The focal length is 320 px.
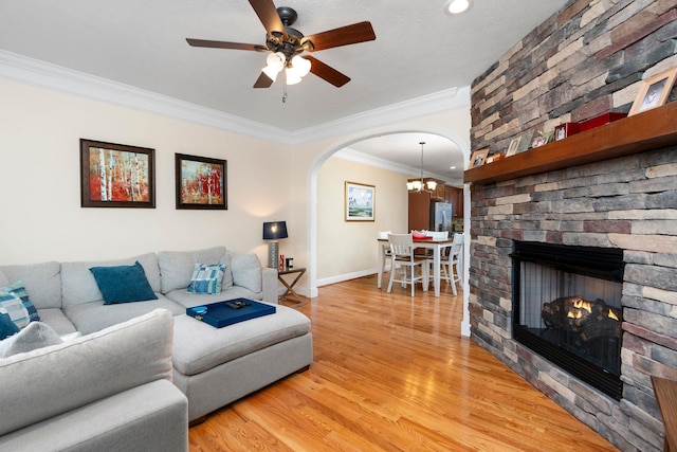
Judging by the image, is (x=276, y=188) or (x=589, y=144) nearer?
(x=589, y=144)

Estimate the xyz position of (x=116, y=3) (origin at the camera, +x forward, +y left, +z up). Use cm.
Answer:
(207, 144, 144)

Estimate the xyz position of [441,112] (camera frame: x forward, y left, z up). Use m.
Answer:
(3.52, -1.14, 1.25)

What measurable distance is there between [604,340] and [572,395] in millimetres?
402

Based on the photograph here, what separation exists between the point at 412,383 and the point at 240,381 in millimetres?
1235

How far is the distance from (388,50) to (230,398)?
9.36 ft

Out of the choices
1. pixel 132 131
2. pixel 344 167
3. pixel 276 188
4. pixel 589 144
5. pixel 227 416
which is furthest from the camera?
pixel 344 167

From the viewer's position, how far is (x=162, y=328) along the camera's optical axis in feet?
3.83

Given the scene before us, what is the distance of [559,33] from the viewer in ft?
6.97

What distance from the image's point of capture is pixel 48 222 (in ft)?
9.73

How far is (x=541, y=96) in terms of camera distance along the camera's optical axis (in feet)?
7.48

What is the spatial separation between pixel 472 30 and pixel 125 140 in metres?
3.48

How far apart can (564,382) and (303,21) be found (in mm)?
3002

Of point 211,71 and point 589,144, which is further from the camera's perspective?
point 211,71

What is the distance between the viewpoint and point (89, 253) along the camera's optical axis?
10.5 ft

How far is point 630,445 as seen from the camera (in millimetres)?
1632

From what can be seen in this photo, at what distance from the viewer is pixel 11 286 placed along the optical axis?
243 cm

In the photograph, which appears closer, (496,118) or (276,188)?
(496,118)

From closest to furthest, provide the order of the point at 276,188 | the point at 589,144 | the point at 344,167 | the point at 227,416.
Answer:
the point at 589,144 < the point at 227,416 < the point at 276,188 < the point at 344,167

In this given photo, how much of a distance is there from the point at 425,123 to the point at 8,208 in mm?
4081

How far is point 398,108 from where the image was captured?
3.82 meters

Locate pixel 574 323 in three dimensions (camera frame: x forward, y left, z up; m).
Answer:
(2.17, -1.61, -0.66)

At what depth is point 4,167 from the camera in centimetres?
275
